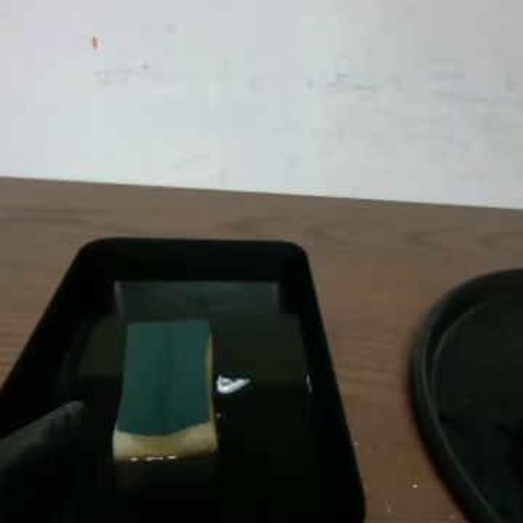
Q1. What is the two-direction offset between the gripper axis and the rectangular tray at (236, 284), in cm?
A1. It's 6.4 cm to the left and 13.5 cm down in the gripper's frame.

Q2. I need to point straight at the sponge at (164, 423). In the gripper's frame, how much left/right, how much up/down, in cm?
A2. The sideways and vertical offset from the gripper's axis to the sponge at (164, 423) is 8.0 cm to the left and 12.8 cm down.

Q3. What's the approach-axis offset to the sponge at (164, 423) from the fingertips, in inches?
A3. 5.1 in.

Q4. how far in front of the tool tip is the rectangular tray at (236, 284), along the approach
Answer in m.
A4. Around 0.307 m forward.

